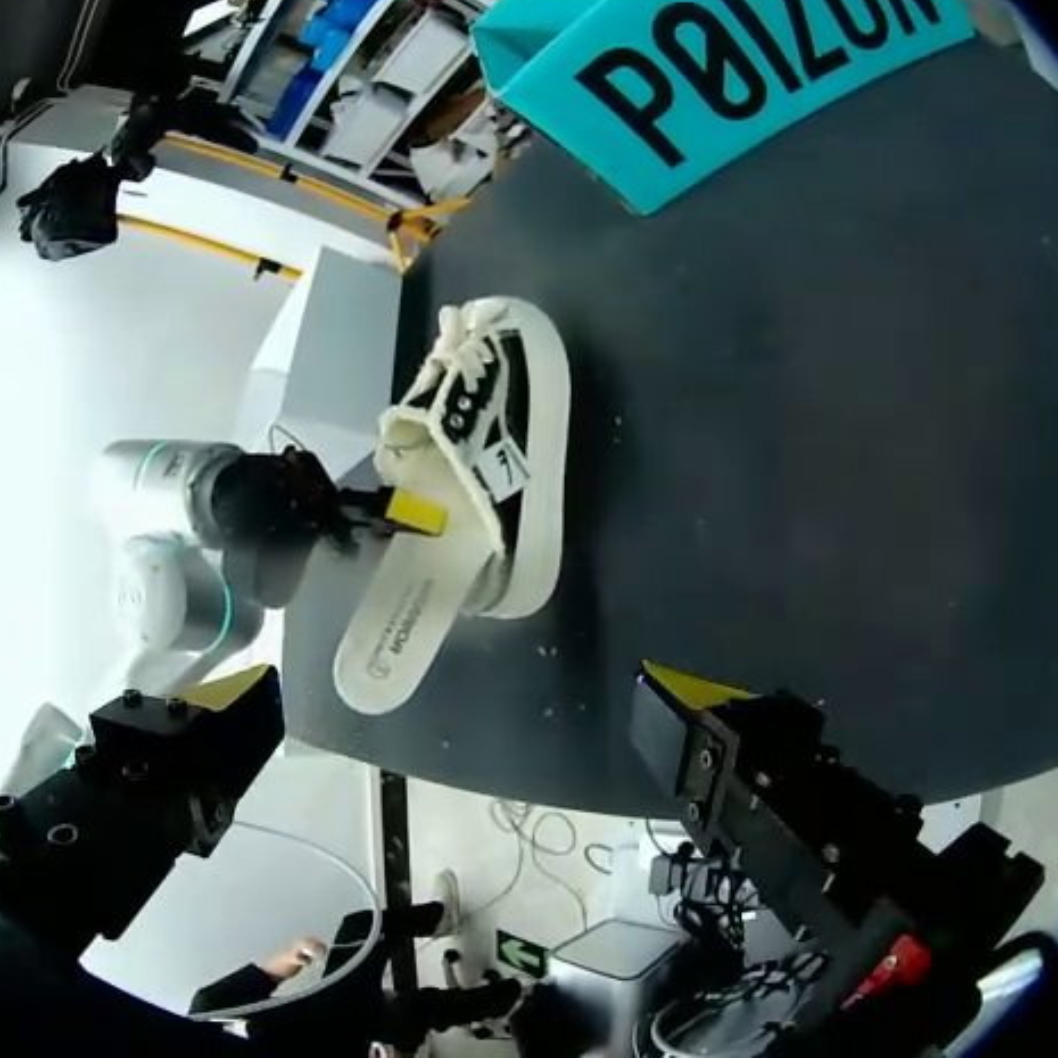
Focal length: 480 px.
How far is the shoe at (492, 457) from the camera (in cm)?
34.8
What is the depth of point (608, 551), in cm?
29.1
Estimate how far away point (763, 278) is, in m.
0.223
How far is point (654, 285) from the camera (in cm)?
29.5
